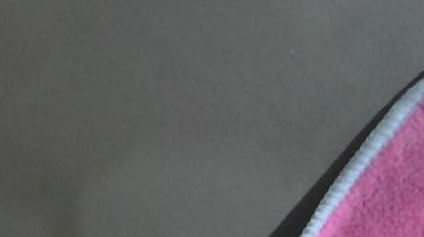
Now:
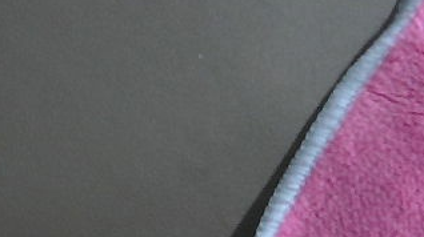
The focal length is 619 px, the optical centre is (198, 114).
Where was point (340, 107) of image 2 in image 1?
[397, 120]
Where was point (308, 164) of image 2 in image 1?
[364, 163]
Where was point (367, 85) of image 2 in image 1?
[420, 105]
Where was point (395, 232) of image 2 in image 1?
out of view
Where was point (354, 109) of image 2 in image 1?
[407, 123]
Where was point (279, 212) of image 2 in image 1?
[335, 198]
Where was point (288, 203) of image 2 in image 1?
[344, 192]
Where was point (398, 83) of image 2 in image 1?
out of view
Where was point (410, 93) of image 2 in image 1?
out of view
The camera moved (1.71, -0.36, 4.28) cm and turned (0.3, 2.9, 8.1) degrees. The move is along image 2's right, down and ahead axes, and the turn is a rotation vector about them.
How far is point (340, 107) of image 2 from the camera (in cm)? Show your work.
Same point in image 1: (397, 120)
Lens distortion: small
With the camera's turn undone = (397, 120) rotated by (-0.3, -2.9, -8.1) degrees = (362, 98)
Shift in x = 362 - 340 = 22 px
Pixels from centre = 362 - 198 = 164 px
Depth = (focal length * move right - pixels from centre * move ahead) / shift = (619 * 1.71 - 164 * 4.28) / 22 = (1058.49 - 701.92) / 22 = 356.57 / 22 = 16.2 cm
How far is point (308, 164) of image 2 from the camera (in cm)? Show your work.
Same point in image 1: (364, 163)
Lens distortion: small
With the camera's turn undone = (364, 163) rotated by (-0.3, -2.9, -8.1) degrees = (336, 144)
Shift in x = 336 - 308 = 28 px
Pixels from centre = 336 - 198 = 138 px
Depth = (focal length * move right - pixels from centre * move ahead) / shift = (619 * 1.71 - 138 * 4.28) / 28 = (1058.49 - 590.64) / 28 = 467.85 / 28 = 16.7 cm
